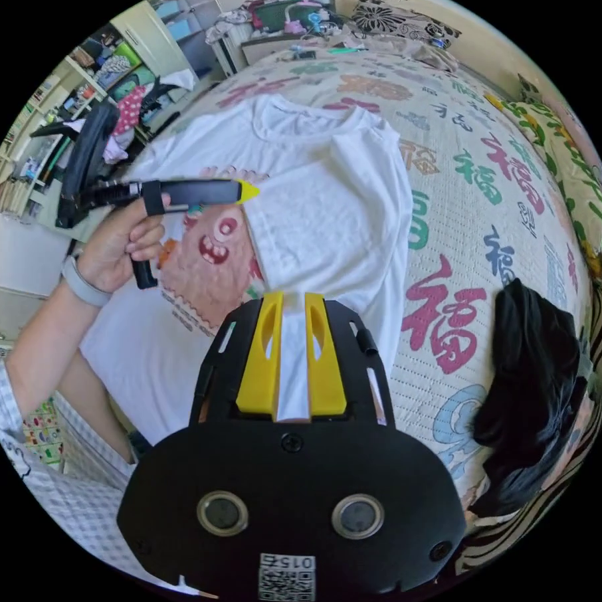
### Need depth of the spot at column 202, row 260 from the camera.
approx. 24.4 cm

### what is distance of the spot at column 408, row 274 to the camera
approx. 20.2 cm

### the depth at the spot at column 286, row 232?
approx. 23.0 cm

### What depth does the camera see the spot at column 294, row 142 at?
approx. 25.0 cm

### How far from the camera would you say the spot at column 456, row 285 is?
approx. 19.0 cm

